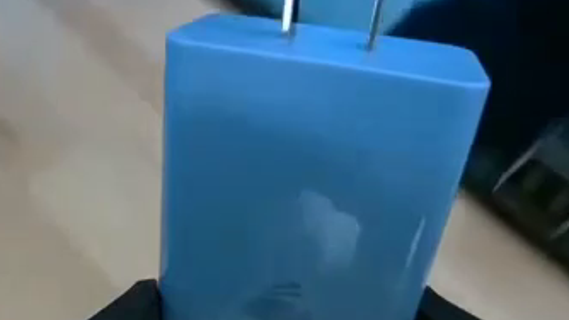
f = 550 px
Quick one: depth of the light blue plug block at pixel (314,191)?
8.4 cm
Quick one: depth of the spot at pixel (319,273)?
8.9 cm
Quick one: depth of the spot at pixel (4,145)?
31.1 cm
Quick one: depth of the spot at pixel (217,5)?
39.5 cm
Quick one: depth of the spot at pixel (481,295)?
30.8 cm
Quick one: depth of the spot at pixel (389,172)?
8.1 cm
